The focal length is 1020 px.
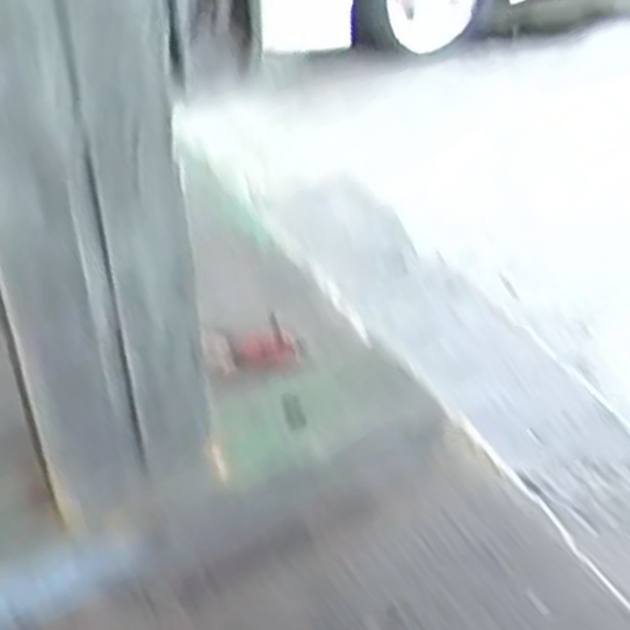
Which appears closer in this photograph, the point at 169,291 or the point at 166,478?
the point at 169,291

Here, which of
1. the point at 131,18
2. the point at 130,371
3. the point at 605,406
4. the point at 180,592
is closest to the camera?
the point at 131,18

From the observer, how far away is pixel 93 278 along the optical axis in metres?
0.72

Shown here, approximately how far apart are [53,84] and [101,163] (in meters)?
0.06

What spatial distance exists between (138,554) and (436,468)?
27.8 cm

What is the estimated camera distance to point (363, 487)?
91.3 cm

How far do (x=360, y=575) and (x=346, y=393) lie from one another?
6.72 inches

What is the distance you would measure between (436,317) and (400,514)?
1.23 metres

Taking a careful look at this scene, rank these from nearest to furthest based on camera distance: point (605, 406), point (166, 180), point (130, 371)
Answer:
point (166, 180) → point (130, 371) → point (605, 406)

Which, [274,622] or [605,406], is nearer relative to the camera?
[274,622]

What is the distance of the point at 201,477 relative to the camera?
857 millimetres

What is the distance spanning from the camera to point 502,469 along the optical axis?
0.95 m

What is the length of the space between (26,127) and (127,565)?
1.276 feet

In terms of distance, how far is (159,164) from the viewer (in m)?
0.70

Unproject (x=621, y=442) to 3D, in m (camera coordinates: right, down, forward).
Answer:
(0.548, 0.229, 1.840)

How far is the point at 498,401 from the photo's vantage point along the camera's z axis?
6.495 ft

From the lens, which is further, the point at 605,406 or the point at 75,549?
the point at 605,406

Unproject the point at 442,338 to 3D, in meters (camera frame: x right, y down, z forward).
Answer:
(0.257, 0.049, 2.087)

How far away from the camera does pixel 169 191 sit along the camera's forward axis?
710 mm

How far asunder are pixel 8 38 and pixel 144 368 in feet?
0.89

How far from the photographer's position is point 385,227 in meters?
2.44

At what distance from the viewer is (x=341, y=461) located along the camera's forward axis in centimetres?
91.9

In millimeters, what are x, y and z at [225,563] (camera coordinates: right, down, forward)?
(-76, 213, 863)
